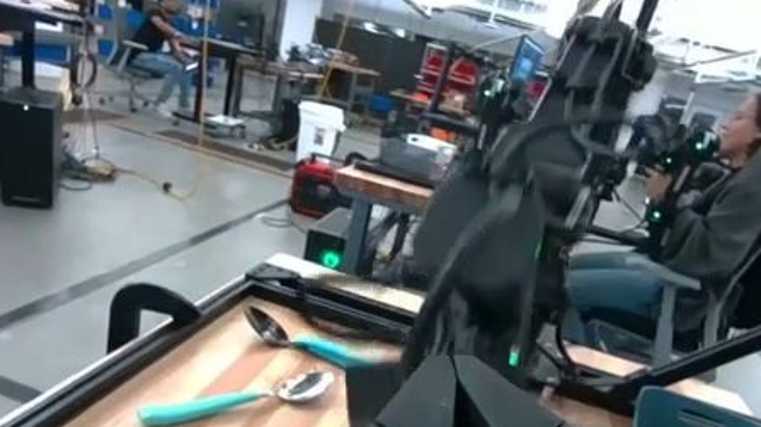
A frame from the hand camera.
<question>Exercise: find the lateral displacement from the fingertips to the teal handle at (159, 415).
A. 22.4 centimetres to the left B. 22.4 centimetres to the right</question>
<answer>A</answer>
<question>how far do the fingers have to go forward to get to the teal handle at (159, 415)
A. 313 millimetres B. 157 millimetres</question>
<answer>A</answer>
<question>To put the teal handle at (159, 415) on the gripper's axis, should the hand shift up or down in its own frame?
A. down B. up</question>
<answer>A</answer>
